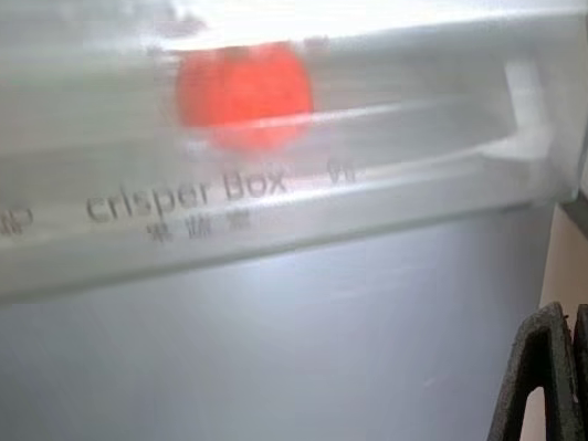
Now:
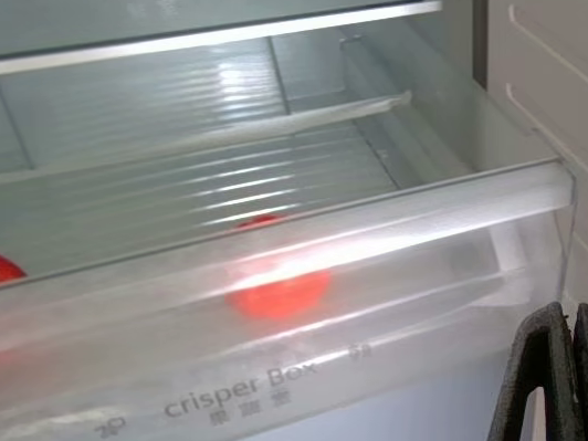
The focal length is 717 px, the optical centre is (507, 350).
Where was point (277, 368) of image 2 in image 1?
[236, 175]
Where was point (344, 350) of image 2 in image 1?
[322, 173]
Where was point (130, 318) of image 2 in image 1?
[42, 60]
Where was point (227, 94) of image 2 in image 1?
out of view
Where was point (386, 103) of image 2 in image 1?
out of view
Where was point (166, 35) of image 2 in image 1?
out of view
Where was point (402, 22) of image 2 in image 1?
out of view
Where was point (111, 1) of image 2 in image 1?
out of view
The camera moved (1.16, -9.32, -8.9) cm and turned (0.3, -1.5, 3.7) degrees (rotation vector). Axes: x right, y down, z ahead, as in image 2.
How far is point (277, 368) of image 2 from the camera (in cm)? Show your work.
In image 1: (236, 175)
Lens distortion: small
Corrected for the turn = (236, 175) rotated by (-0.3, 1.5, -3.7) degrees = (247, 198)
Shift in y = 198 - 368 = -170 px
Pixels from centre = 198 - 350 = -152 px
Depth = (focal length * move down - pixels from centre * move ahead) / shift = (717 * (-9.32) - (-152) * (-8.9)) / (-170) = (-6682.44 - 1352.8) / (-170) = -8035.24 / (-170) = 47.3 cm
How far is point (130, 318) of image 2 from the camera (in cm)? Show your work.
In image 1: (42, 60)
Lens distortion: small
Corrected for the turn = (42, 60) rotated by (-0.3, 1.5, -3.7) degrees = (52, 99)
Shift in y = 99 - 318 = -219 px
Pixels from centre = 99 - 350 = -251 px
Depth = (focal length * move down - pixels from centre * move ahead) / shift = (717 * (-9.32) - (-251) * (-8.9)) / (-219) = (-6682.44 - 2233.9) / (-219) = -8916.34 / (-219) = 40.7 cm
